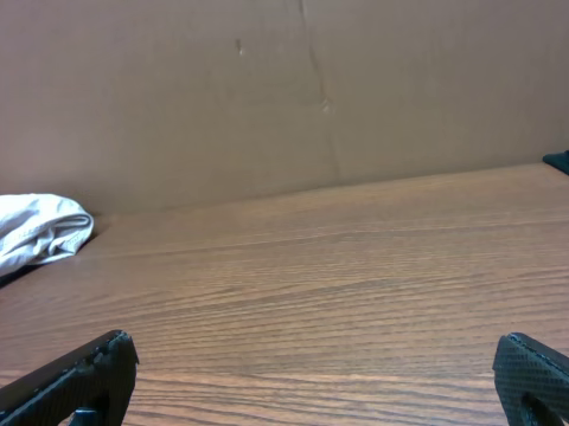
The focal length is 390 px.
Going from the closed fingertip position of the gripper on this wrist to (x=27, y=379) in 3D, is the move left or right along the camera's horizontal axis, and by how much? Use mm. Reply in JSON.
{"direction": "left", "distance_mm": 52}

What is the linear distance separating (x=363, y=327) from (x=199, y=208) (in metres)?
0.43

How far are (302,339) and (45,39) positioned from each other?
59.7 cm

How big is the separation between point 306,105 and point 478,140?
0.874ft

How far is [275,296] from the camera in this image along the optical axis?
16.60 inches

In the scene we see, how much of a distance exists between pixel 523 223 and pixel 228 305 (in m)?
0.35

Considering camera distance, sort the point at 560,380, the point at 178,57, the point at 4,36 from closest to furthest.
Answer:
the point at 560,380, the point at 178,57, the point at 4,36

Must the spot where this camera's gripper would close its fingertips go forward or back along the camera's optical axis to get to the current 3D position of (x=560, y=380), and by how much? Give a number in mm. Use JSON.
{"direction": "back", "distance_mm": 28}

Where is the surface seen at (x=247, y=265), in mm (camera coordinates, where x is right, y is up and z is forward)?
(-46, -67, 492)

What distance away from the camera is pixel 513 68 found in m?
0.50

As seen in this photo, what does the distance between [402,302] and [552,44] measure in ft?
1.34

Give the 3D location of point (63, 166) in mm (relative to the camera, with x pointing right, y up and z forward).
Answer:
(-406, 86, 738)

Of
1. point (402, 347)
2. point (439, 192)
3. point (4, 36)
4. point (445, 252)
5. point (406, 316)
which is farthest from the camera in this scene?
point (4, 36)

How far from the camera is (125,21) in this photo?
570 mm

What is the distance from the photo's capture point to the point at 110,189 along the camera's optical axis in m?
0.75

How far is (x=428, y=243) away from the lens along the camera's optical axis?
0.43m

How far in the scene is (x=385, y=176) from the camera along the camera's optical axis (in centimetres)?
62.0

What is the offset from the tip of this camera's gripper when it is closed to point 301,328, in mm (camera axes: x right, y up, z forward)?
(10, -76, 272)

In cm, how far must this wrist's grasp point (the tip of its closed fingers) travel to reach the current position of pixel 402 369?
23.7

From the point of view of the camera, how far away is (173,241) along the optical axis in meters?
0.61

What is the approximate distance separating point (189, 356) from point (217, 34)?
0.43m

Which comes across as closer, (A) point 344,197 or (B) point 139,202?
(A) point 344,197

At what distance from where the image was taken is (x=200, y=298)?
1.487 ft

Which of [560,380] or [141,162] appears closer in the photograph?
[560,380]

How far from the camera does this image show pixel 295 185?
0.66 metres

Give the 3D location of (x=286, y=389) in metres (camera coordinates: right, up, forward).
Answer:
(0.002, -0.142, 0.309)

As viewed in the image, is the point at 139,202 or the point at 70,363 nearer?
the point at 70,363
